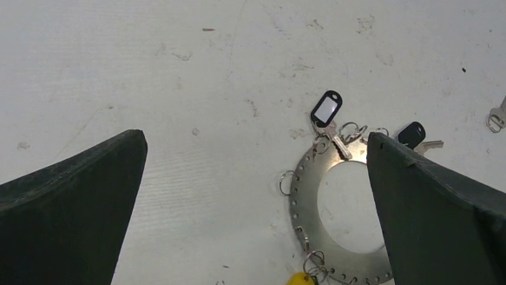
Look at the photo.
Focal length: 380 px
[INFO] the silver key at x=498, y=121 distance from lens: 45.8 cm
[INFO] the yellow key at x=299, y=281 distance from lens: 31.5 cm
[INFO] the yellow key at x=299, y=281 left-right offset: 3.1 cm right
[INFO] the silver key at x=498, y=121 side relative to gripper (left/right): Right
